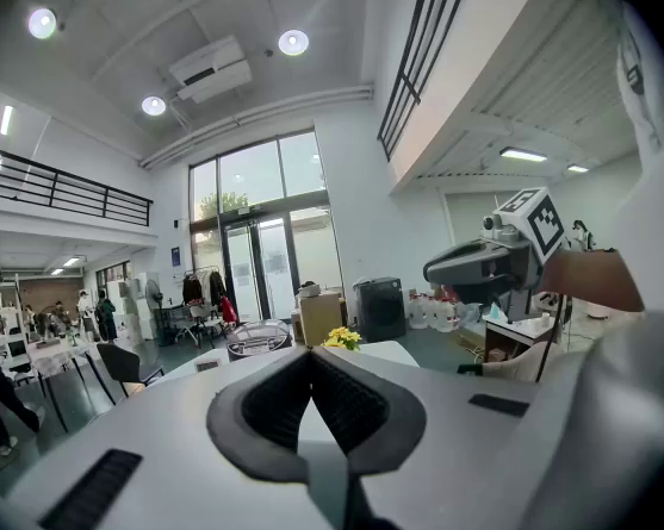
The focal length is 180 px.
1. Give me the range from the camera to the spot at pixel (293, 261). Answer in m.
Approx. 3.711 m
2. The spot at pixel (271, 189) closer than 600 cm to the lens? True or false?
True
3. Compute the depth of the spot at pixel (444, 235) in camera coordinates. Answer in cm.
Approx. 347.6 cm
